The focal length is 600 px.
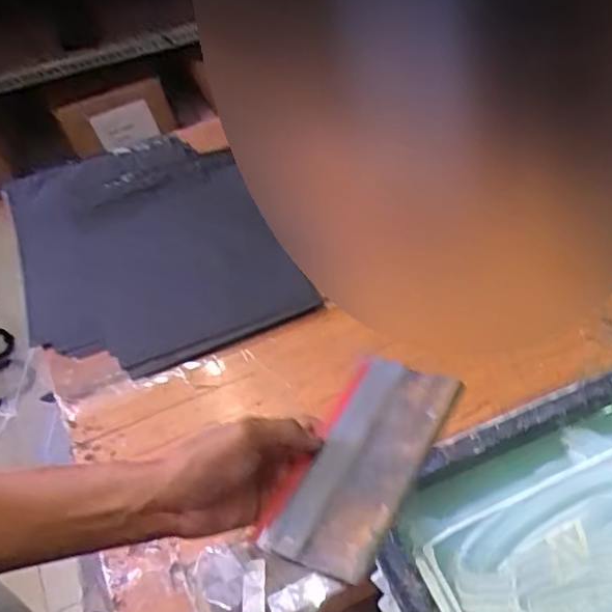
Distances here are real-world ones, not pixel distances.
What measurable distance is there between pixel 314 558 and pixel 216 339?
1.519ft

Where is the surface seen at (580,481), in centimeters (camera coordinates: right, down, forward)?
(28.1, 17.9, 55.9)

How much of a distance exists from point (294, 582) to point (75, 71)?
182.0cm

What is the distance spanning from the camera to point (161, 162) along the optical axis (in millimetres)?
989

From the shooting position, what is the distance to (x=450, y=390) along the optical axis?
46.3cm

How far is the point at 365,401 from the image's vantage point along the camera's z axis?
0.469 m

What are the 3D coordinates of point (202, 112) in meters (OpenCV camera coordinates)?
(-0.286, -0.570, 2.158)

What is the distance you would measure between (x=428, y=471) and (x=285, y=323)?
313mm

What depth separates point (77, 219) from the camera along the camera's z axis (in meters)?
0.998

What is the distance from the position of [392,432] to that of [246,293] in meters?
0.560

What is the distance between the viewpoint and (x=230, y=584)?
593mm

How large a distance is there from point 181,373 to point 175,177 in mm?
326

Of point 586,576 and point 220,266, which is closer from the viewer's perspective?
point 586,576

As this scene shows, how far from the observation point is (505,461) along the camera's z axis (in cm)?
58.4

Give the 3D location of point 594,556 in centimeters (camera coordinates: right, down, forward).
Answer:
(27.0, 23.5, 49.6)

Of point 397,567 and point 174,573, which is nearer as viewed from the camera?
point 397,567

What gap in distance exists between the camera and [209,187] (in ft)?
3.178

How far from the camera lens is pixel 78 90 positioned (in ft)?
6.816

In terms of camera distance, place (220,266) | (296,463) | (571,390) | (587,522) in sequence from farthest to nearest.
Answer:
(220,266) → (571,390) → (587,522) → (296,463)

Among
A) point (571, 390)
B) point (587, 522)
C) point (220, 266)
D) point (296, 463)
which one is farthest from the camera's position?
point (220, 266)

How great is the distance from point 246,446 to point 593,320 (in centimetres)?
49.6

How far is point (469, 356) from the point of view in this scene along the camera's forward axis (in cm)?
75.2
